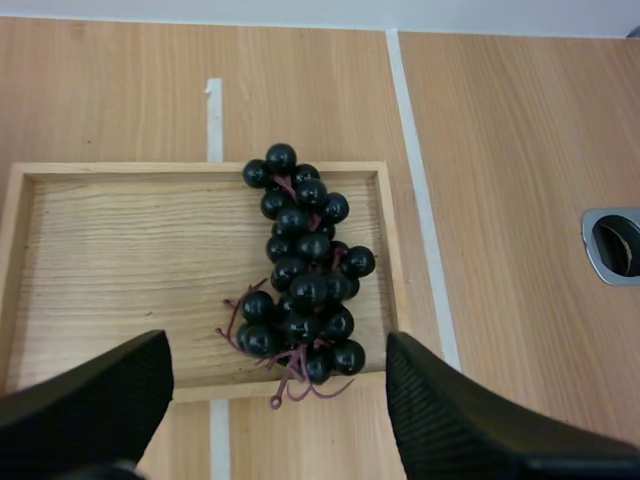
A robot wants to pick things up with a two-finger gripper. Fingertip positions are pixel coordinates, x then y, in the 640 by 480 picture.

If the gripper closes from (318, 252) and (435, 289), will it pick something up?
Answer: No

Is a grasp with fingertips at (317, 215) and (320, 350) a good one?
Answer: No

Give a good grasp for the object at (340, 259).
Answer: [[238, 269], [371, 296]]

